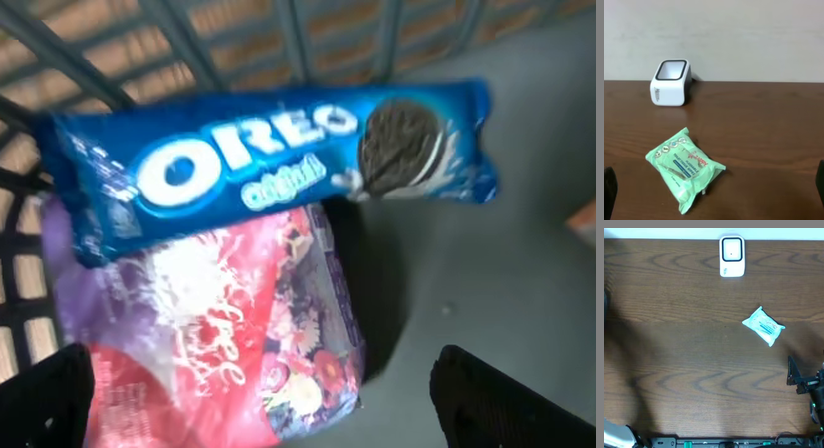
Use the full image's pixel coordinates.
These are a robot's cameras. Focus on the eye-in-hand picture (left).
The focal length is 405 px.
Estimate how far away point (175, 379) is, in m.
0.16
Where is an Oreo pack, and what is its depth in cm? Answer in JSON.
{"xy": [270, 157], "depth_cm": 14.8}
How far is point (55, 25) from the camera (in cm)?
11.2
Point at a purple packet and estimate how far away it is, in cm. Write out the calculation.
Location: (220, 325)
Endpoints: (61, 321), (351, 321)
Size in the image = 351 - 61 = 290 px
Physical size: about 12.4 cm
Distance from the camera = focal length * physical size / size in the image = 405 * 12.4 / 290 = 17.3 cm
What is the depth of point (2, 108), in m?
0.14
